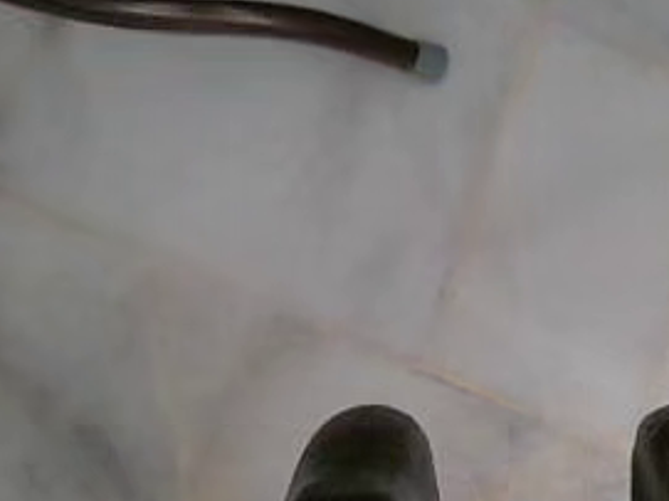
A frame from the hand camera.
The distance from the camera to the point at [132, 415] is 67.1 cm.
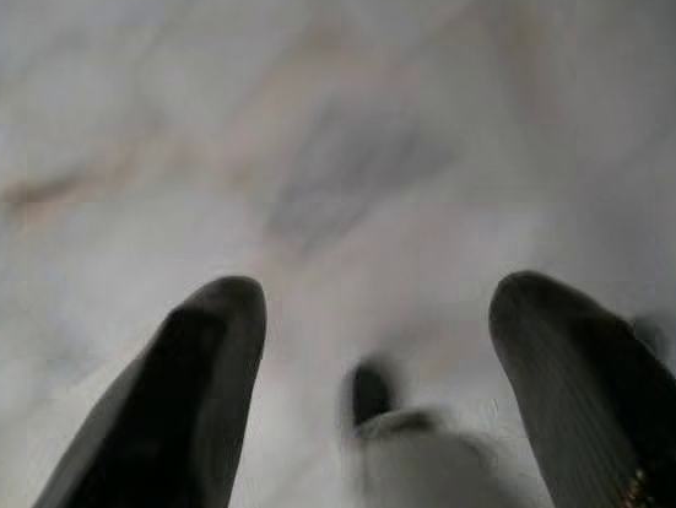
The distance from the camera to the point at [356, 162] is 64.8 cm.
